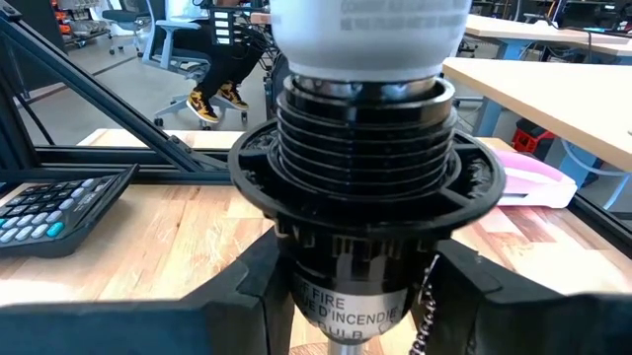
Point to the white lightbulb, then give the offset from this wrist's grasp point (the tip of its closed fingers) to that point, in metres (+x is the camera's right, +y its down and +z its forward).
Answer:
[365,29], offset (-0.002, -0.044, -0.055)

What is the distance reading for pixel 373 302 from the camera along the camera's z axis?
7.4 cm

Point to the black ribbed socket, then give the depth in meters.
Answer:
(360, 138), 0.060 meters

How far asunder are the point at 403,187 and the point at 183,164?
350mm

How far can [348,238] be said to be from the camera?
0.198 ft

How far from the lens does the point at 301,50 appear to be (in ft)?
0.195

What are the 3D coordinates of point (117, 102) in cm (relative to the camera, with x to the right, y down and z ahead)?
(-20.8, -8.3, 33.2)

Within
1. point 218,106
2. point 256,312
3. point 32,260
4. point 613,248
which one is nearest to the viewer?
point 256,312

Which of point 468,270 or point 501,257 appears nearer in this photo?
point 468,270

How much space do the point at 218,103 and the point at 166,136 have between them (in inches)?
37.00

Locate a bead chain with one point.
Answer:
(429,316)

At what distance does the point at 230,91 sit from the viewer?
122.1cm

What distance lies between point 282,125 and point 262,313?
3.8 cm

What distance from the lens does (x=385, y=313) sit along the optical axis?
77 mm

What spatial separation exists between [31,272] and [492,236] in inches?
17.83

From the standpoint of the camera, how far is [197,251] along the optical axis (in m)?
0.305

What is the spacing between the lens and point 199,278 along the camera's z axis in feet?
0.917

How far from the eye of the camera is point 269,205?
6.4 cm

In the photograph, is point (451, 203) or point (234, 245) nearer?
point (451, 203)

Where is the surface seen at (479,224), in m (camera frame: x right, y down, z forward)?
(0.193, 0.051, 0.375)
